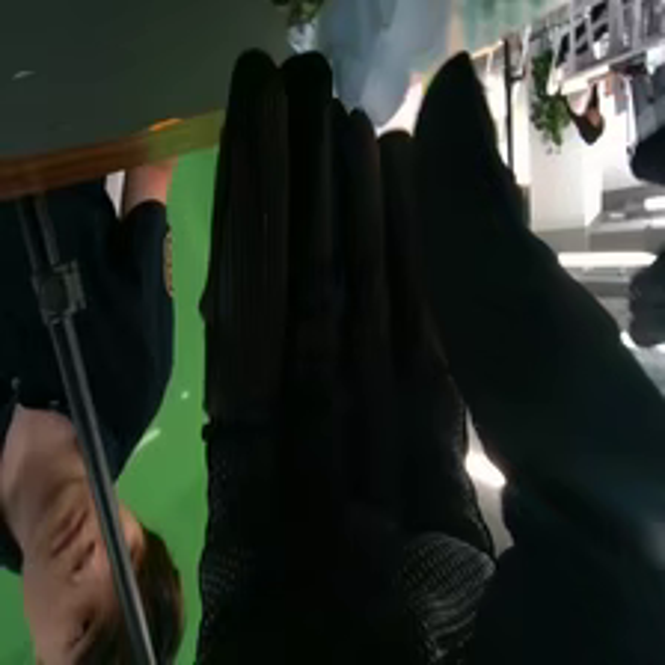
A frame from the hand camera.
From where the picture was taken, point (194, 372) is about 51.0 inches away.
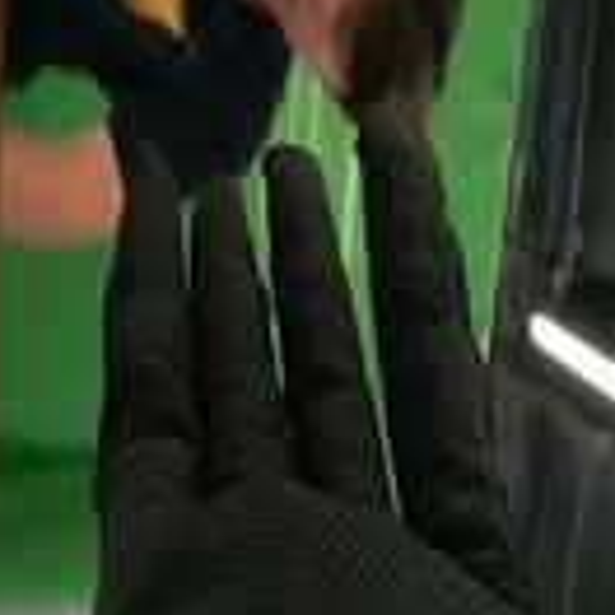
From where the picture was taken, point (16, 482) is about 58.7 inches away.
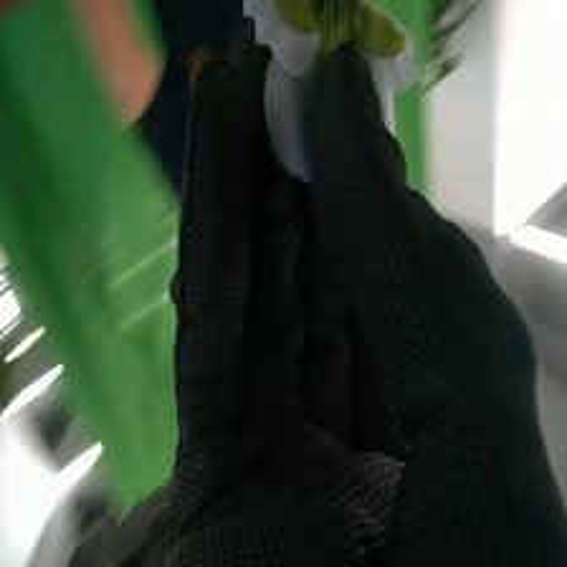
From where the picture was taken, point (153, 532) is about 105.5 inches away.
